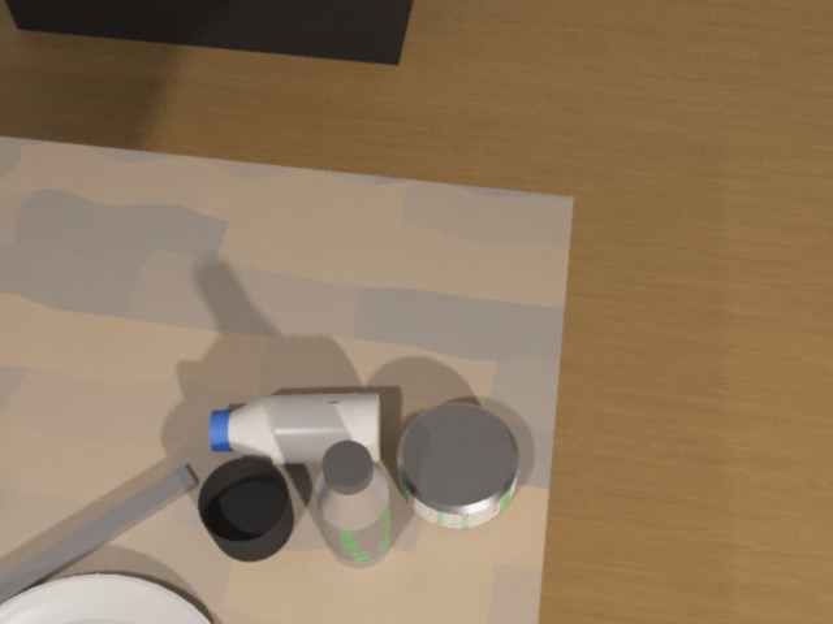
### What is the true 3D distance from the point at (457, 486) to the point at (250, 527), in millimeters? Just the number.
148

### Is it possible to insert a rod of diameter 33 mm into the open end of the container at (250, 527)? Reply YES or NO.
YES

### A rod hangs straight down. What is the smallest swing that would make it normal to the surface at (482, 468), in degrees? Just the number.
0

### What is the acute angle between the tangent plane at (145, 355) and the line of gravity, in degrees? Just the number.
90

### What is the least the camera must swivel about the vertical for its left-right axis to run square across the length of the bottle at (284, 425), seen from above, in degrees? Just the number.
90

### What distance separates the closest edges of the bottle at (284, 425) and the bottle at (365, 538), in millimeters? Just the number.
25

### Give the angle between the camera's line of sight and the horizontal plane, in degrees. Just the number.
57

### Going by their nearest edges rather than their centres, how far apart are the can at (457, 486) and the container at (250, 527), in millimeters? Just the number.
76

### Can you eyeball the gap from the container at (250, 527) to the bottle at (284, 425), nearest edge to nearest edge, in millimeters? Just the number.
6

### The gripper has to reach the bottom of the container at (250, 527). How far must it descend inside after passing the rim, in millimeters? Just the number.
36

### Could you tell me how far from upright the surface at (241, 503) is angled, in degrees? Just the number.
90

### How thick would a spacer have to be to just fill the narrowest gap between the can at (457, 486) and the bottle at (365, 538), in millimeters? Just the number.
18

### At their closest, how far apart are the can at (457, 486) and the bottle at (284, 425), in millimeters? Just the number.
13

